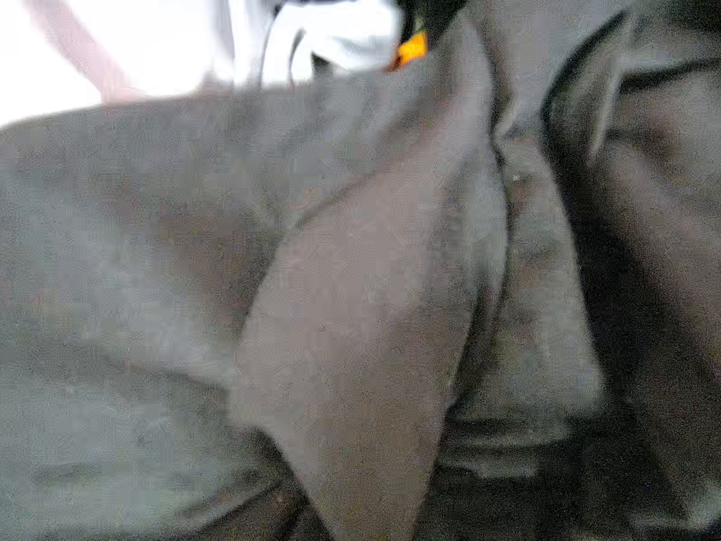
What's the z-distance of the surface at 602,168 from the camera, in millimetres? No need to be exact. Leave out the unit.
Answer: 58
What distance is the surface at 346,140 from the camera at, in millimetres? No need to be exact. Leave out the unit.
Answer: 75
How far away from the viewer does the surface at 689,49 sit, in millimetres? No need to be exact. Leave out the unit.
Answer: 55
what is distance of the surface at 481,88 to the camera
In millimetres, please. No need to be exact. Leave out the unit.
Answer: 65
